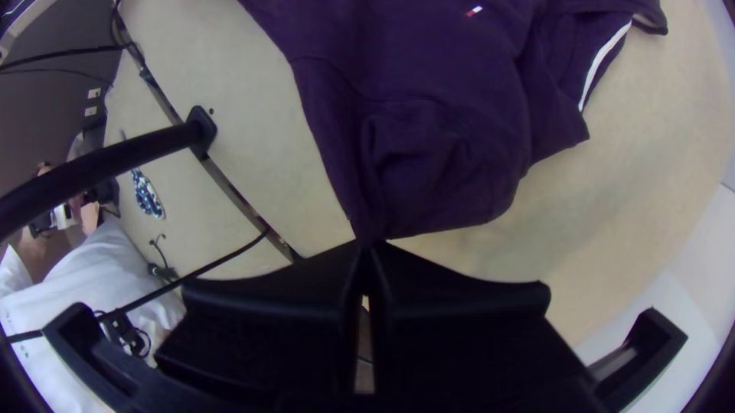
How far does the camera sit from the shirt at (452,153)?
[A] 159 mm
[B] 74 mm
[A]
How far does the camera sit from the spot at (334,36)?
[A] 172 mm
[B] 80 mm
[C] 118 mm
[A]
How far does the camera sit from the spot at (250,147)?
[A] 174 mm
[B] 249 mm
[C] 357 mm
[B]
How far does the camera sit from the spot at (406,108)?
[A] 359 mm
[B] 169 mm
[B]
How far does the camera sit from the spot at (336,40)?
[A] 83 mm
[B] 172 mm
[B]
